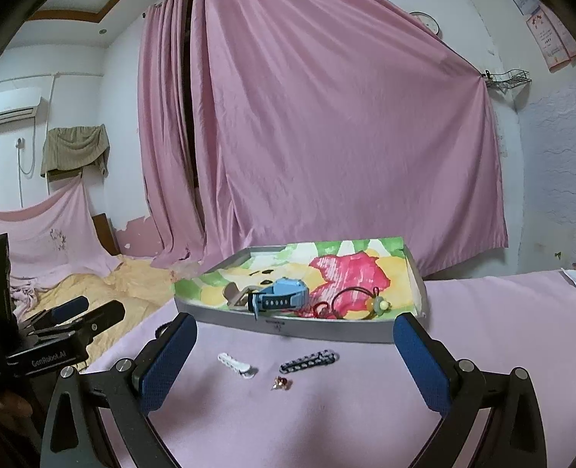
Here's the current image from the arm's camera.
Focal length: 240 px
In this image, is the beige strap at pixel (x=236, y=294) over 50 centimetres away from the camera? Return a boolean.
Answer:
false
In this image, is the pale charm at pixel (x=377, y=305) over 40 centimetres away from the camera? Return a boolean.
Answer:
false
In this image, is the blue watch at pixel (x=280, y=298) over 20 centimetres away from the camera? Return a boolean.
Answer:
true
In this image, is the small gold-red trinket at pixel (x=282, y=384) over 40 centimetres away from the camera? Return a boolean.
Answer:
false
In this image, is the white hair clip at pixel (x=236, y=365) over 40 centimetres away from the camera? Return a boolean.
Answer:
false
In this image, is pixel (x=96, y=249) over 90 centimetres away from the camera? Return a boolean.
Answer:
true
